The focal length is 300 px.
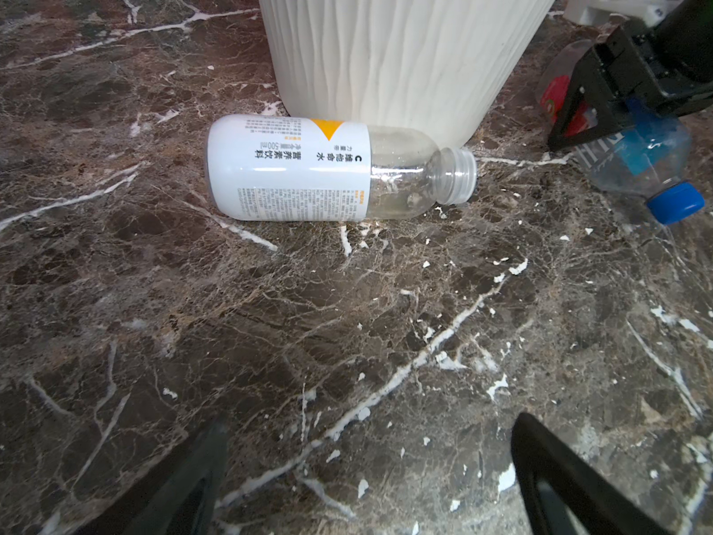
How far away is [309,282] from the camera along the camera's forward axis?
226 millimetres

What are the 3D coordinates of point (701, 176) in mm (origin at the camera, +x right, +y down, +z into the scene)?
(373, -91, 307)

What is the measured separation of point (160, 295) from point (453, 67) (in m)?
0.240

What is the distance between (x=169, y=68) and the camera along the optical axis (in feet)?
0.991

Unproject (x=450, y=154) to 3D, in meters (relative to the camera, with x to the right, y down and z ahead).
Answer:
(0.069, -0.077, 0.214)

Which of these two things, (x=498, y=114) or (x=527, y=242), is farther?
(x=498, y=114)

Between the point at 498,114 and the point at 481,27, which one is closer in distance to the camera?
the point at 481,27

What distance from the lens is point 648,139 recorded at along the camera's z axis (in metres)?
0.240

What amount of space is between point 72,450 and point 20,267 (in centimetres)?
12.5

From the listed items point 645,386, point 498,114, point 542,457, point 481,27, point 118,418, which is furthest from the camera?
point 498,114

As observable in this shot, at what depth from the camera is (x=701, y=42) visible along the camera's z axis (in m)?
0.190

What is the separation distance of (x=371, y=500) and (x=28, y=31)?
1.641 feet

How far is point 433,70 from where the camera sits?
0.181 metres

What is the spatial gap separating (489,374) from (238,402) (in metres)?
0.167

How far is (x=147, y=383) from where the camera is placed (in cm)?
19.1

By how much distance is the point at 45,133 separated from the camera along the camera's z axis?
25.9 centimetres

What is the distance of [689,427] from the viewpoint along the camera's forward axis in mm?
205

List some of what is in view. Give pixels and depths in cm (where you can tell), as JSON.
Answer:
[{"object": "clear blue-capped bottle", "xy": [633, 156]}, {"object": "white label", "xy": [299, 166], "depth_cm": 19.0}]
